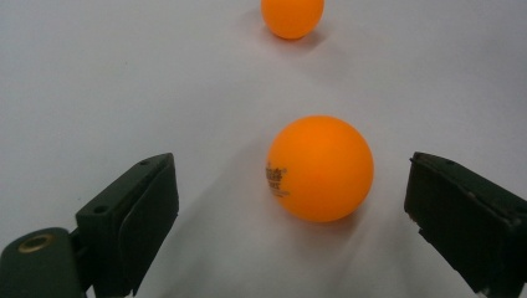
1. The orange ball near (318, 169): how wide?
Approx. 1.4 inches.
